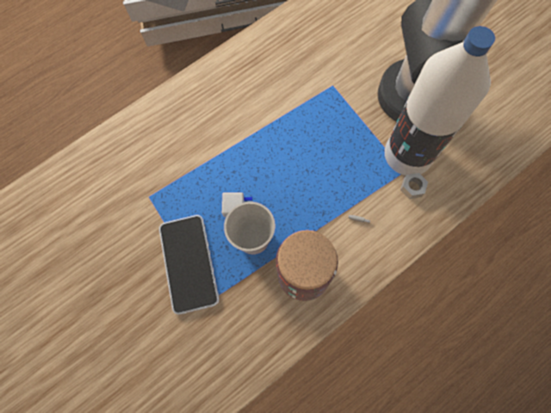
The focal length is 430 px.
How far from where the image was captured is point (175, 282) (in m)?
0.718

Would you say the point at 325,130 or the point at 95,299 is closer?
the point at 95,299

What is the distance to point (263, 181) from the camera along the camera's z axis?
2.555ft

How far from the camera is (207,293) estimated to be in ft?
2.333

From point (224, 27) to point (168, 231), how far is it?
4.034 feet

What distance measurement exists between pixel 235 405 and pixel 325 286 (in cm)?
24.3

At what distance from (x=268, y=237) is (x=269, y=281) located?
0.245 ft

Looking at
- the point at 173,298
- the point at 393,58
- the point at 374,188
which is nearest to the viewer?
the point at 173,298

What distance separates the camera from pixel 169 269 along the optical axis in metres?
0.725

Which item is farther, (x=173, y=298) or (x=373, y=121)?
(x=373, y=121)

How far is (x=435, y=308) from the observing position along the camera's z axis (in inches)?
58.58

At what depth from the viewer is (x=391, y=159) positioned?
0.763m

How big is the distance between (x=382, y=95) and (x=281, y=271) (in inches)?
15.80

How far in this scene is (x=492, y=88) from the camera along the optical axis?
0.829 meters

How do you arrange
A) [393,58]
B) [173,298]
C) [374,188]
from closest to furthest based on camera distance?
[173,298], [374,188], [393,58]

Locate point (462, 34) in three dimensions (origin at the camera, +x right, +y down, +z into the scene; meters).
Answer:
(0.263, -0.242, 0.610)

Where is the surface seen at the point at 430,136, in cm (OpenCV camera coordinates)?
(22.7, -10.2, 63.3)

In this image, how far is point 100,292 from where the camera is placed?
727 mm

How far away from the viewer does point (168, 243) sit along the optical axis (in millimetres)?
739

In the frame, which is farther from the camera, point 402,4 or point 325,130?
point 402,4

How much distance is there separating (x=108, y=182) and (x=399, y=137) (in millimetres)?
516

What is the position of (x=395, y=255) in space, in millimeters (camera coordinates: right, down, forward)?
(203, 82, 733)

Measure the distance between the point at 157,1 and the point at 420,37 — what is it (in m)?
0.380
